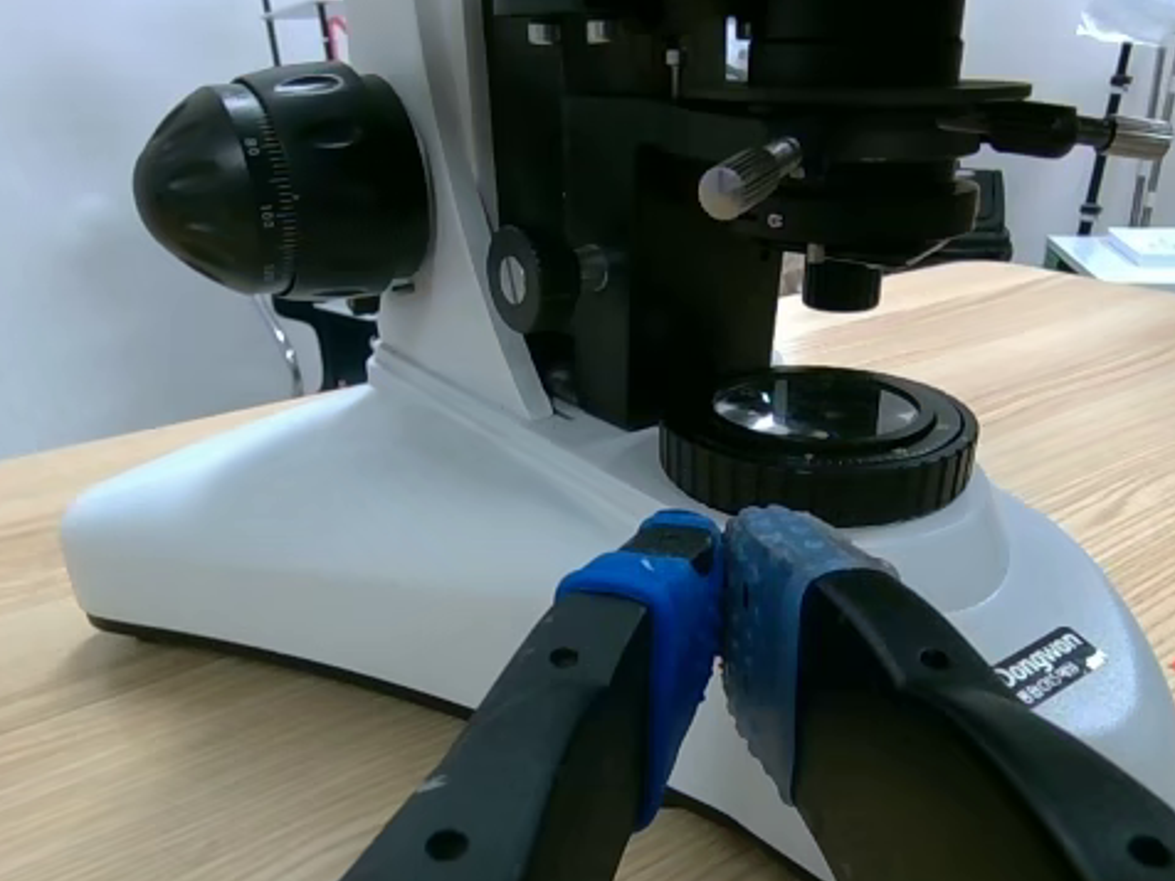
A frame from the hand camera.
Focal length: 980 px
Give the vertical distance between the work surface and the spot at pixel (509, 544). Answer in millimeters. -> 57 millimetres
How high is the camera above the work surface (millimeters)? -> 154 millimetres
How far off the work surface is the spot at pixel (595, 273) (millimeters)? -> 110 millimetres
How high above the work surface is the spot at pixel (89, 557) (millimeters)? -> 33 millimetres
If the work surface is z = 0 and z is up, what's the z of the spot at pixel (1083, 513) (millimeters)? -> 0 millimetres
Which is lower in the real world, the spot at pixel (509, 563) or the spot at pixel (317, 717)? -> the spot at pixel (317, 717)
